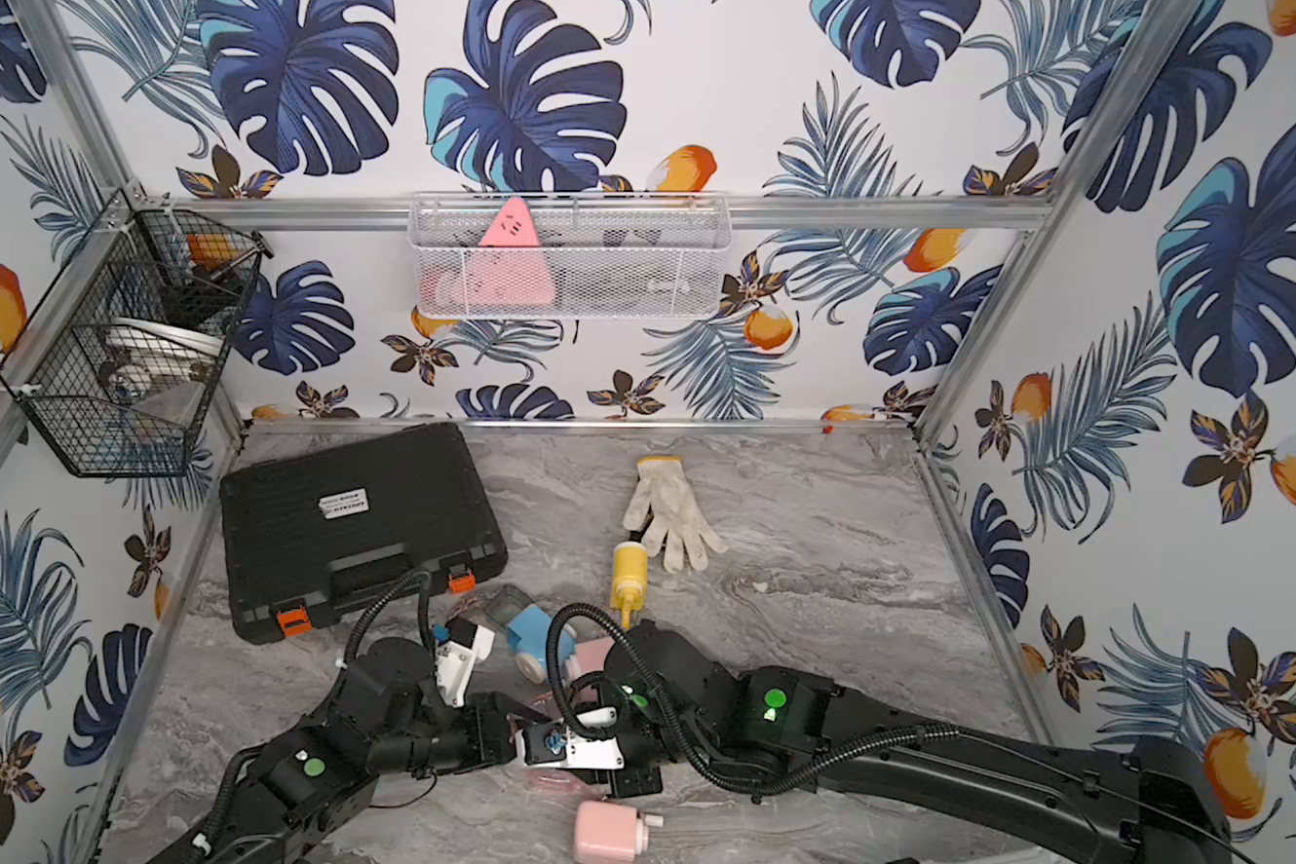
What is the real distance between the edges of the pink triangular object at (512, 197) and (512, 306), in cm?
13.2
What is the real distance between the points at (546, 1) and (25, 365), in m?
0.663
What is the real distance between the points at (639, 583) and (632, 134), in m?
0.565
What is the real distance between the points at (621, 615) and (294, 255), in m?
0.676
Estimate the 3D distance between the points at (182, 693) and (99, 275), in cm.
52.4
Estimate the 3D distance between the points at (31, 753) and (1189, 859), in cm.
99.2
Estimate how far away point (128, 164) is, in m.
0.916
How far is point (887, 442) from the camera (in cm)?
122.8
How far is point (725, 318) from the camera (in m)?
1.108
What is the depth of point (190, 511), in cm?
115.2
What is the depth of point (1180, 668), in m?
0.764
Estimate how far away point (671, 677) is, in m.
0.544
